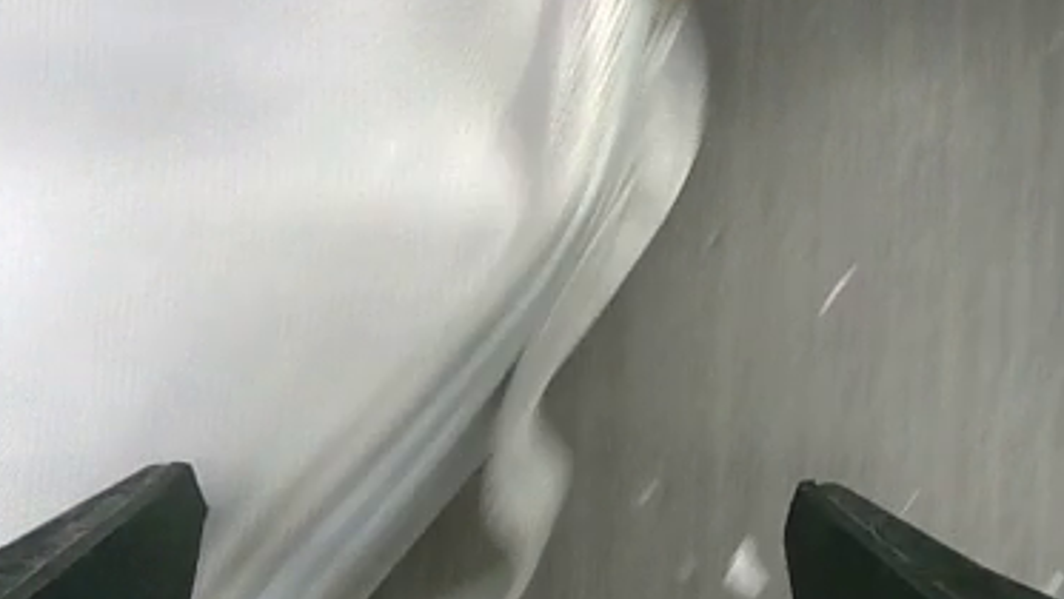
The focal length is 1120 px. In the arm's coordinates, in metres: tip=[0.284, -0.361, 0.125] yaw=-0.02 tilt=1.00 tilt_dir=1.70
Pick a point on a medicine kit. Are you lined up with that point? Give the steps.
Medicine kit: at (106, 49)
Spot straight below the gripper: (596, 491)
Error right in the picture ≈ -0.063 m
Error up in the picture ≈ 0.069 m
Picture right, in the arm's axes = (cos(yaw), sin(yaw)) = (cos(-0.02), sin(-0.02)) = (1.000, -0.020)
Picture up, in the arm's axes = (-sin(yaw), cos(yaw)) = (0.020, 1.000)
Move = error right × picture right + error up × picture up = -0.063 × (1.000, -0.020) + 0.069 × (0.020, 1.000) = (-0.062, 0.070) m
New position = tip + move = (0.284, -0.361) + (-0.062, 0.070) = (0.222, -0.291) m
Length of the move = √((-0.062)² + 0.070²) = 0.094 m
Lined up (within 0.02 m)? 0.094 ≥ 0.02, so no
